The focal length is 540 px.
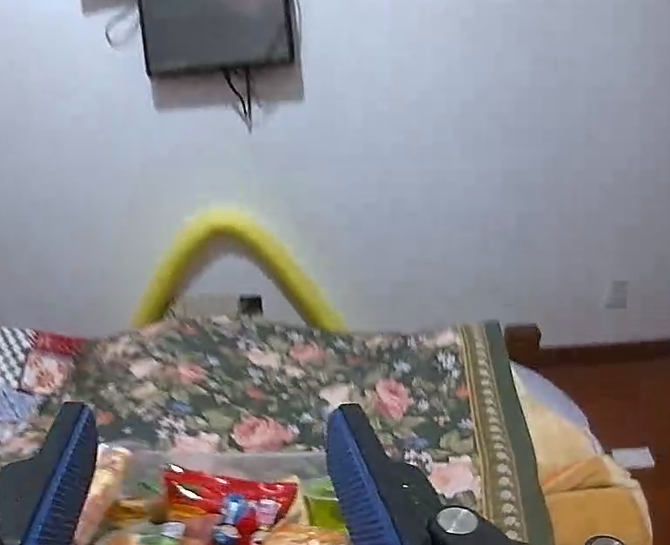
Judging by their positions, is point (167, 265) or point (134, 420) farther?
point (167, 265)

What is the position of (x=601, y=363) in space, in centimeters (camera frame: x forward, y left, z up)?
(172.4, -96.3, -30.3)

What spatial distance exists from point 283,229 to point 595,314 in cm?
107.3

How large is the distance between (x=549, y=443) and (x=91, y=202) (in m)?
1.41

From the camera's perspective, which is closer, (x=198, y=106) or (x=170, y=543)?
(x=170, y=543)

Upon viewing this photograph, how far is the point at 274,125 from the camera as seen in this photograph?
1.42 m

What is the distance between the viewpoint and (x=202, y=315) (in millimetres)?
1600

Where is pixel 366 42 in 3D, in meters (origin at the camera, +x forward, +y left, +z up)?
(1.343, -0.106, 0.606)

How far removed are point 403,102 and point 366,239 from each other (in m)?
0.40

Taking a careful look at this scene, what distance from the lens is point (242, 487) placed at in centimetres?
33.8

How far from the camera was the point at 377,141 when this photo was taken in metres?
1.44

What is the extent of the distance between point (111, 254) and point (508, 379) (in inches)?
50.59

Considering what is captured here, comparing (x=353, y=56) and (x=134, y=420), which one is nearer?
(x=134, y=420)

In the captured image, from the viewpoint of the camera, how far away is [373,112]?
1.41 m

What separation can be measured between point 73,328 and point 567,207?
1.63 meters

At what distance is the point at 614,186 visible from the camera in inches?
59.09

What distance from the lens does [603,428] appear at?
1.43m

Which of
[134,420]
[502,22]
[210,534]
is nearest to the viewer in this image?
[210,534]

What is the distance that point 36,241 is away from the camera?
4.965ft

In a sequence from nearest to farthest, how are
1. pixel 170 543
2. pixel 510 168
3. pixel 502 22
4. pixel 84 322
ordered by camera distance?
pixel 170 543, pixel 502 22, pixel 510 168, pixel 84 322

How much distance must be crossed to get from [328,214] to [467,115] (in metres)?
0.48

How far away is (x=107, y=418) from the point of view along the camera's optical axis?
0.55m

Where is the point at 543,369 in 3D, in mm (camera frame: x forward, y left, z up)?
(1725, -725, -317)
